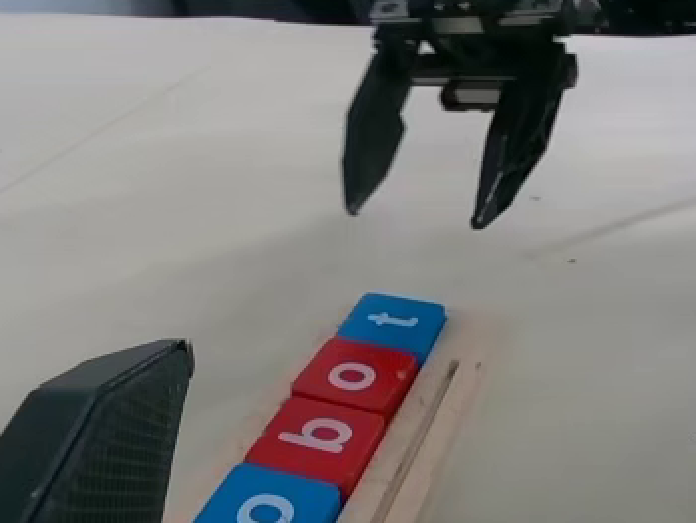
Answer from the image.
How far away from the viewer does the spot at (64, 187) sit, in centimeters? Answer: It's 44.3 centimeters away.
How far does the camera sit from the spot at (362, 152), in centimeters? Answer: Depth: 30.6 centimeters.
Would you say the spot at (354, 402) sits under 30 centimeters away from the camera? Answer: Yes.
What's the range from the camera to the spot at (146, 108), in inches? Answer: That's 22.0 inches.
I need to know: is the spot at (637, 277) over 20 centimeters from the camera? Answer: Yes.
